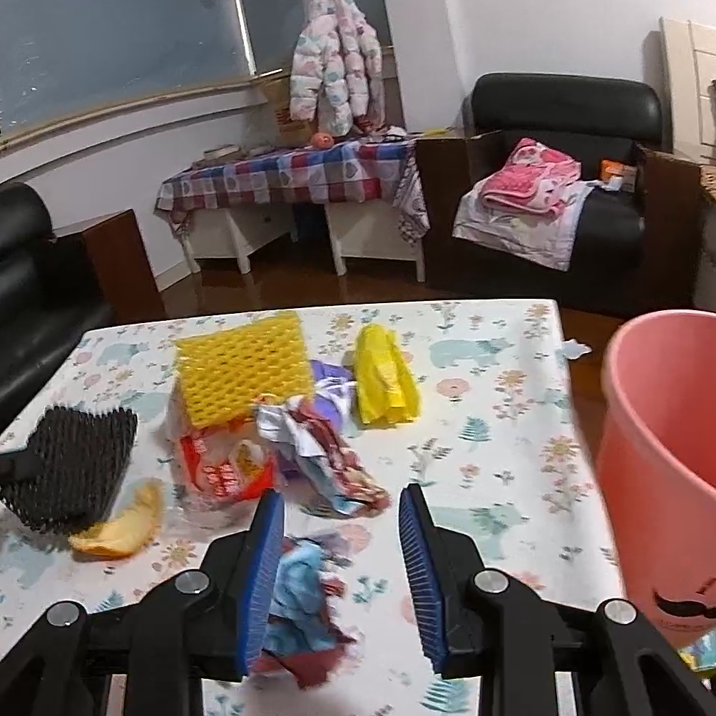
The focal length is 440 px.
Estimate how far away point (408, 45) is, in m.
1.502
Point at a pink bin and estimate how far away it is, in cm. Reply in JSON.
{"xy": [708, 488], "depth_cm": 14.8}
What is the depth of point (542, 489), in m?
0.220
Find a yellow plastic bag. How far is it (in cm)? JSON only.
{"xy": [387, 391], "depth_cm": 28.3}
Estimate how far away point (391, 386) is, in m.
0.286
